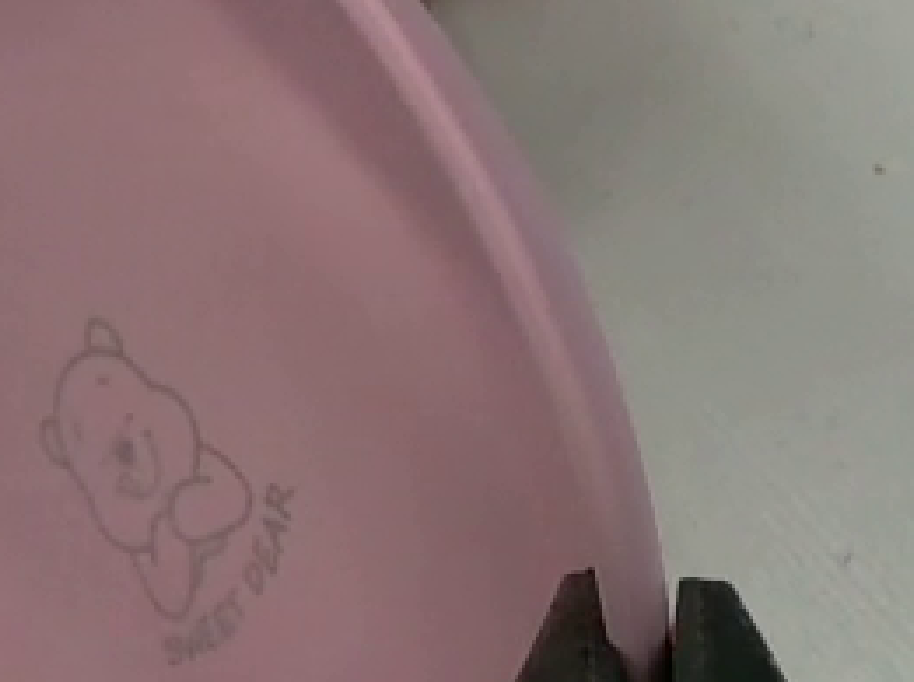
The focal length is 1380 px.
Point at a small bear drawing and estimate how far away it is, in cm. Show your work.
Position in the image: (169, 498)
Edges: (69, 362), (209, 554)
Size in pixels = sqrt((209 - 69)**2 + (554 - 362)**2) = 238 px
Real size ~ 3.3 cm
Distance from the camera = focal length * real size / size in pixels = 1380 * 3.3 / 238 = 19.1 cm
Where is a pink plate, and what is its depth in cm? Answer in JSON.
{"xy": [106, 365], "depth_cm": 18.6}
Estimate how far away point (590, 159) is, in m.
0.433
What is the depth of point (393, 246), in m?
0.154
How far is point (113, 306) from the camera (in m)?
0.182
